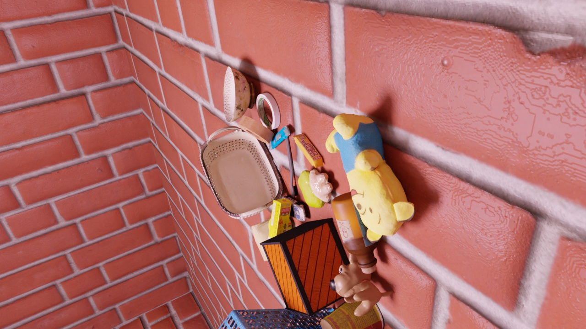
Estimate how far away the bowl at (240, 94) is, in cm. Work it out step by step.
Edges: (230, 66), (230, 122)
Actual span ≈ 14.5 cm
Apparent span = 122 − 66 = 56 px
Focal length ≈ 420 px
Distance = focal length × actual span / apparent span = 420 × 14.5 / 56 = 108.8 cm
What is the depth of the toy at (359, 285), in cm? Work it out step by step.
Edges: (349, 255), (392, 293)
Actual span ≈ 11.9 cm
Apparent span = √((392 − 349)² + (293 − 255)²) = 57 px
Distance = focal length × actual span / apparent span = 420 × 11.9 / 57 = 87.7 cm
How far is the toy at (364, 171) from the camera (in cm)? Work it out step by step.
Edges: (341, 113), (393, 235)
Actual span ≈ 22.2 cm
Apparent span = √((393 − 341)² + (235 − 113)²) = 133 px
Distance = focal length × actual span / apparent span = 420 × 22.2 / 133 = 70.1 cm
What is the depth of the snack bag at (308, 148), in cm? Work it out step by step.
Edges: (297, 134), (321, 166)
Actual span ≈ 8.7 cm
Apparent span = √((321 − 297)² + (166 − 134)²) = 40 px
Distance = focal length × actual span / apparent span = 420 × 8.7 / 40 = 91.3 cm
